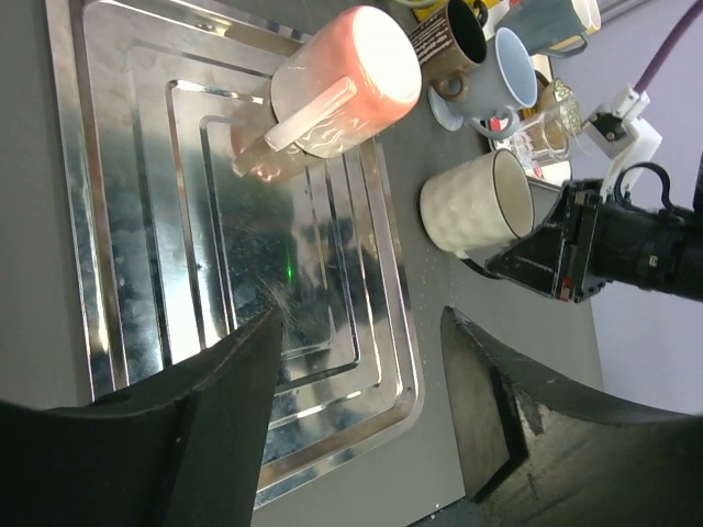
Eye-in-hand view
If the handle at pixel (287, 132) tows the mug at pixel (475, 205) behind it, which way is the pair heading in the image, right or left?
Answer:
Left
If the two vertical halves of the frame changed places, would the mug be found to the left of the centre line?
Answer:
Yes
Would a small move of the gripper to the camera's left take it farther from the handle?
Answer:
No
